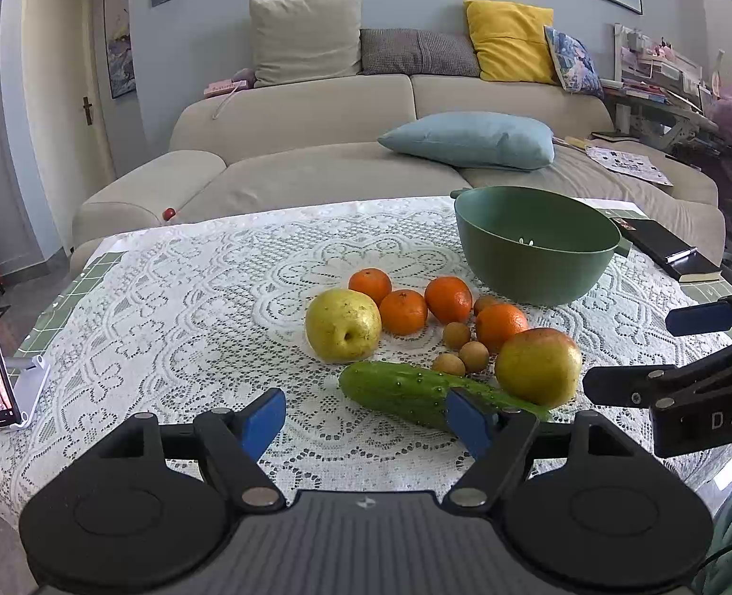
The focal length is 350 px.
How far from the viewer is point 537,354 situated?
21.9cm

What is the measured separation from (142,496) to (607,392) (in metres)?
0.169

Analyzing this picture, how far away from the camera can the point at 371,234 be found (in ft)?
1.693

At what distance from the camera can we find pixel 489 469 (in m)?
0.068

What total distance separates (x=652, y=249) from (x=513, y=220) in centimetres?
26.4

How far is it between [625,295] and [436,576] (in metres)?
0.445

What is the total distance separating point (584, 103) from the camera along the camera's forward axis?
120.2cm

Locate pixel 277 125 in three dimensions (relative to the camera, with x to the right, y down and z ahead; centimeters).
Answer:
(-33.2, -65.5, 120.3)

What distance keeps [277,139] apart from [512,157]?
0.865 m

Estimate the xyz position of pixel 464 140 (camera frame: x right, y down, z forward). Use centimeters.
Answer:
(24.0, -38.7, 79.0)

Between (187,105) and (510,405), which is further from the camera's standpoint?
(187,105)

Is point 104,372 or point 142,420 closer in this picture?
point 142,420

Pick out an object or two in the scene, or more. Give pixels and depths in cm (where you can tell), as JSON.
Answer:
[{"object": "yellow pear", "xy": [343, 325], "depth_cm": 26.5}, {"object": "beige sofa", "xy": [316, 149]}]

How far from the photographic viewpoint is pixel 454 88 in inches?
47.15

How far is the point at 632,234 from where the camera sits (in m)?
0.473

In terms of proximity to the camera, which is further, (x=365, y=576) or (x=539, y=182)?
(x=539, y=182)

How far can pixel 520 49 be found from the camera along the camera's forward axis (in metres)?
1.125

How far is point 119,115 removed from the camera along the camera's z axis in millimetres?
2006
